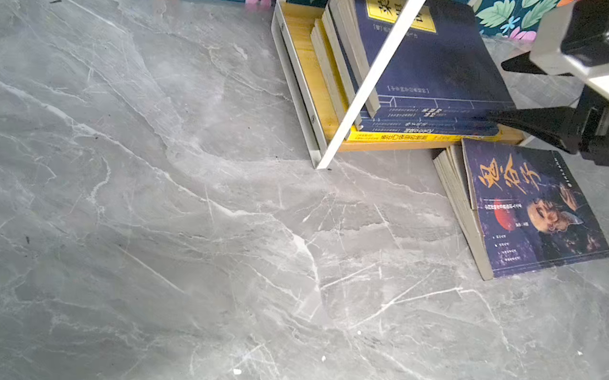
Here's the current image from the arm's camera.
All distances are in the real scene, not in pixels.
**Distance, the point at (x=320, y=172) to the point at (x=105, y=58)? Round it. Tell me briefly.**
About 0.24 m apart.

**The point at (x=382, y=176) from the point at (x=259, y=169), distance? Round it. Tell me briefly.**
It's about 0.14 m.

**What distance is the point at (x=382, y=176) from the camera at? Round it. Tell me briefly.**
Roughly 0.37 m.

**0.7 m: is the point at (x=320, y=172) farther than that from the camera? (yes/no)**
no

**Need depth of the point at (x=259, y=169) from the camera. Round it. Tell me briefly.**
It's 0.32 m away.

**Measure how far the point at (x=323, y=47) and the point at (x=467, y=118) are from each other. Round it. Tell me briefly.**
roughly 0.17 m

